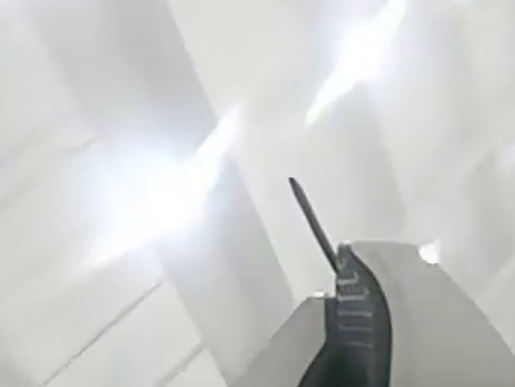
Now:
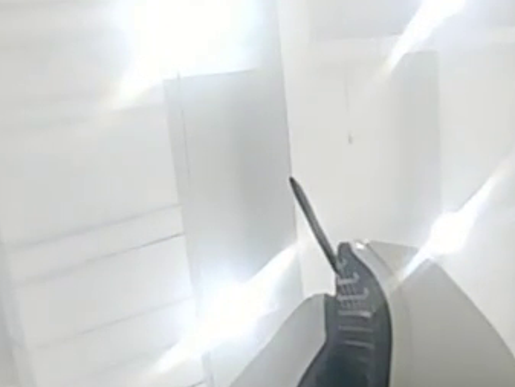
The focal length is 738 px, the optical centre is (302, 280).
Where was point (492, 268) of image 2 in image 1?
[415, 81]
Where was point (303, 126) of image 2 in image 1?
out of view
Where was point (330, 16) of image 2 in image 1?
out of view
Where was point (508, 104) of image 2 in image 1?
out of view
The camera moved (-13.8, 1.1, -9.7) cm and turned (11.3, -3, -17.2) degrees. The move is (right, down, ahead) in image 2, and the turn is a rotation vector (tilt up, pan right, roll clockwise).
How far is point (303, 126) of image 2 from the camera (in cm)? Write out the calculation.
Match in image 1: out of view, so can't triangulate
Estimated depth ~ 581.7 cm
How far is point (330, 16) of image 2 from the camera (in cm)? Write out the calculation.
Match in image 1: out of view, so can't triangulate
Estimated depth ~ 584.3 cm
